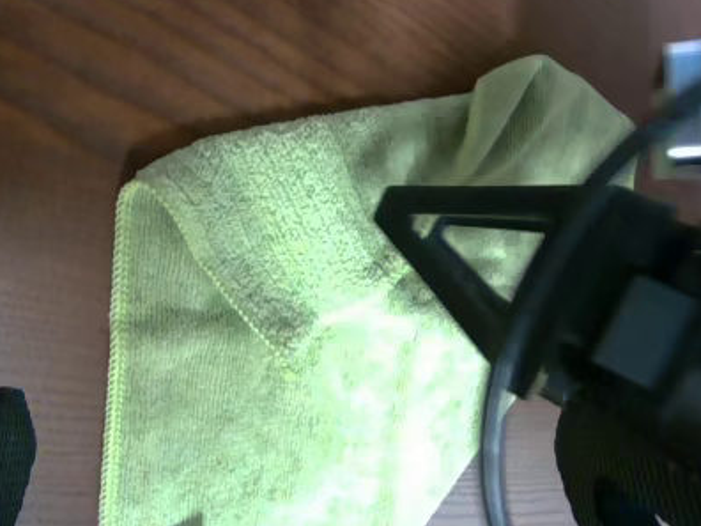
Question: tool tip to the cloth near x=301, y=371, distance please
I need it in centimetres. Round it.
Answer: 15 cm

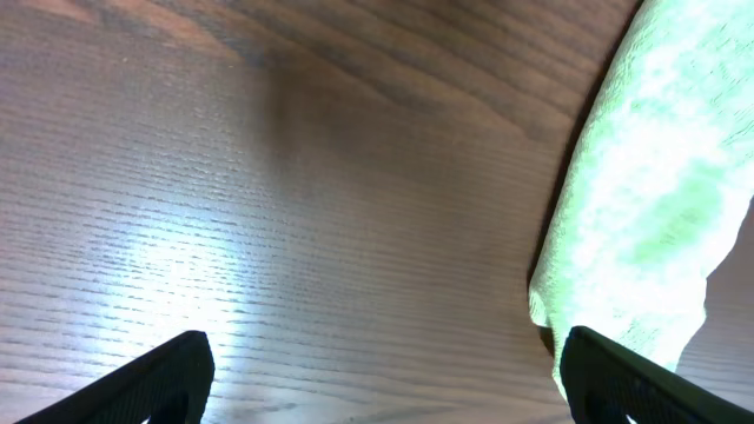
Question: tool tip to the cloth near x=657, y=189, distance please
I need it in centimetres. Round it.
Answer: 22 cm

